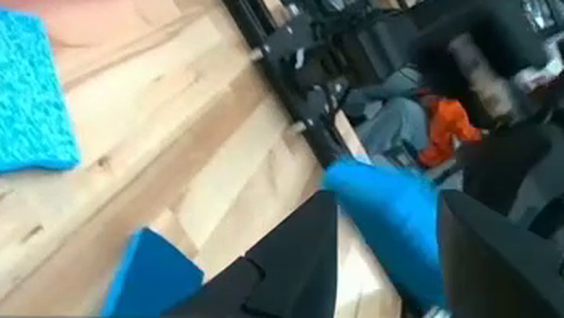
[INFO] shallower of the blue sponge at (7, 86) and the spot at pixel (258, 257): the spot at pixel (258, 257)
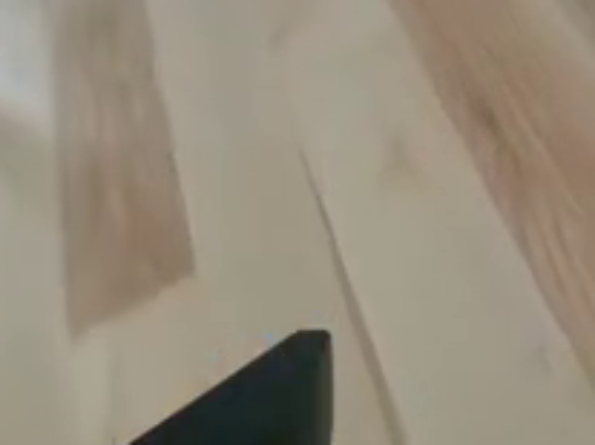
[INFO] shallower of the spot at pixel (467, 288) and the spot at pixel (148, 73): the spot at pixel (467, 288)
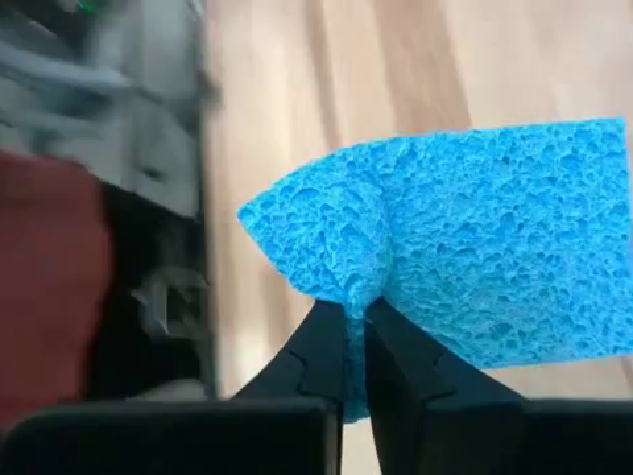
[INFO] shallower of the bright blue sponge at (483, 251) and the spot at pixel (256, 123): the bright blue sponge at (483, 251)
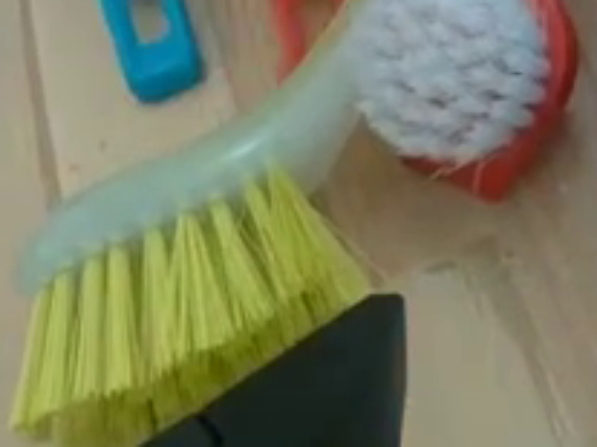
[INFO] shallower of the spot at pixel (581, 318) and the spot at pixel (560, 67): the spot at pixel (560, 67)
